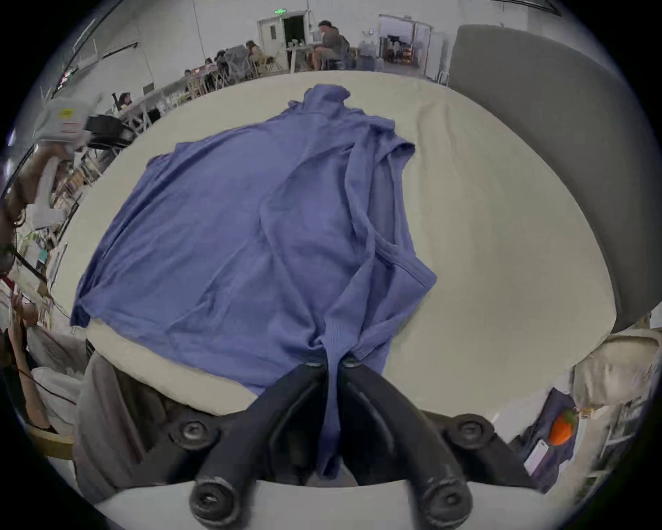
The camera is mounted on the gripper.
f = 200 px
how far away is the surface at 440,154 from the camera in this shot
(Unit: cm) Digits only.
24.4
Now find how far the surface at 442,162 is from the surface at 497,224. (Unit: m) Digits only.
0.120
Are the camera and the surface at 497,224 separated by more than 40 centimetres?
No
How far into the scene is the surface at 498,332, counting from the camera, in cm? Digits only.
16.8
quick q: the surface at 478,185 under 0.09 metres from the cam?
No
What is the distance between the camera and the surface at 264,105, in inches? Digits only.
15.7
